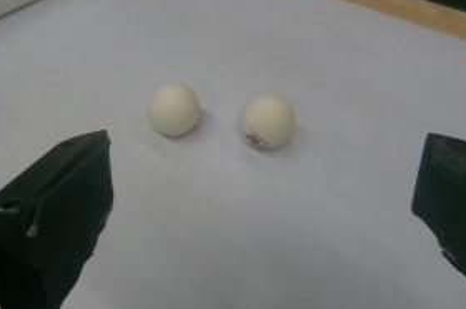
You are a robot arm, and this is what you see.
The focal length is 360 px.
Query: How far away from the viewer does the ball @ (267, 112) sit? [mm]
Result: 248
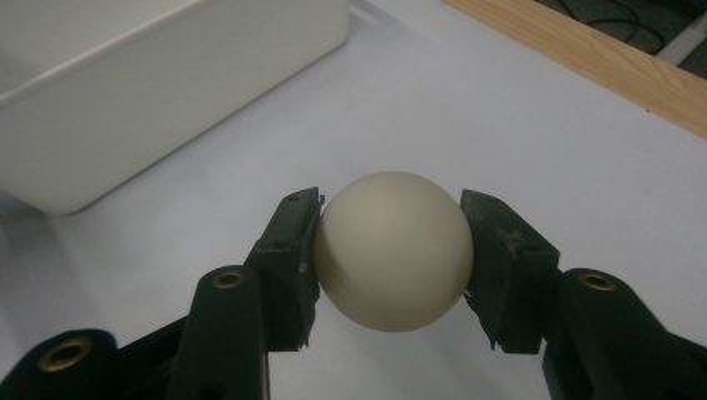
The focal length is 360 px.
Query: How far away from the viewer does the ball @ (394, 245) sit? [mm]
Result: 80
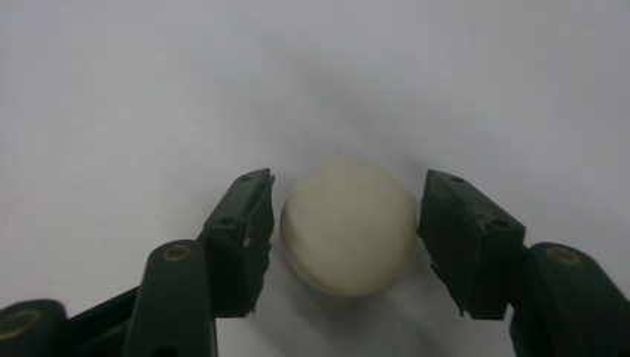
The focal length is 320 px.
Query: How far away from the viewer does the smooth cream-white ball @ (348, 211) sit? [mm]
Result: 77
